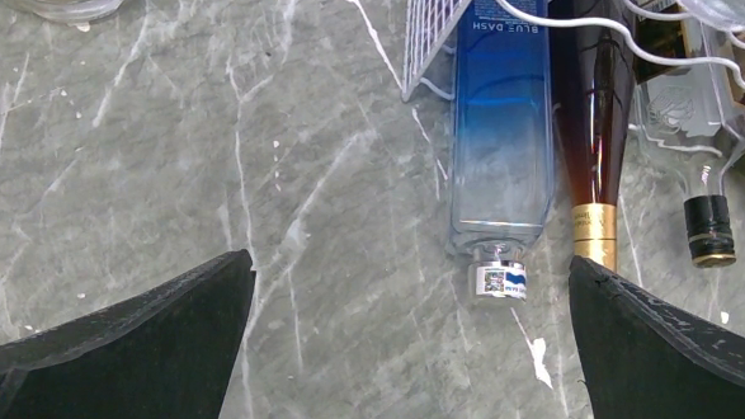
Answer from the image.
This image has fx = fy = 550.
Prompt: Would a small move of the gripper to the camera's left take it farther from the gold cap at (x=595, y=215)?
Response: yes

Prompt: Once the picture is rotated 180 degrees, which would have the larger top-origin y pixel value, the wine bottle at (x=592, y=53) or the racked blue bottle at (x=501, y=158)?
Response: the wine bottle

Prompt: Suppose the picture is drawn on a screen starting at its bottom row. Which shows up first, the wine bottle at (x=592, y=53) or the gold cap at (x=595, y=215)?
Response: the gold cap

